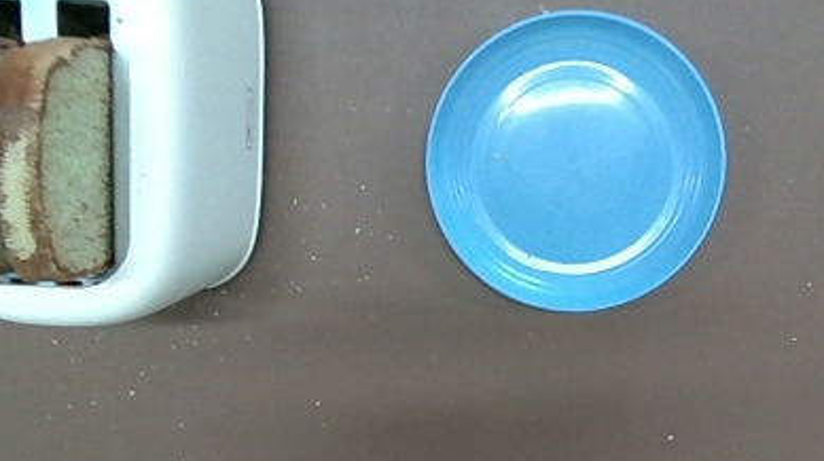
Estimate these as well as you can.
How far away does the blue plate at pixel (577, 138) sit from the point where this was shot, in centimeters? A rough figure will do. 56 centimeters
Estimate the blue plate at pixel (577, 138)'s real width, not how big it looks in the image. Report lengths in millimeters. 198 millimeters
